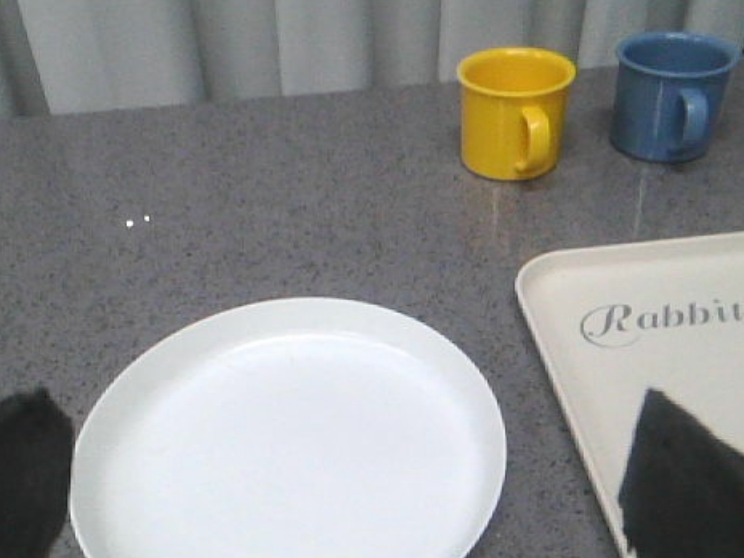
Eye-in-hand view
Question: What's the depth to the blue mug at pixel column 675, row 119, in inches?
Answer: It's 20 in away.

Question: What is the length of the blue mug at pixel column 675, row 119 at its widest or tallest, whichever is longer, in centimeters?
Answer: My estimate is 9 cm.

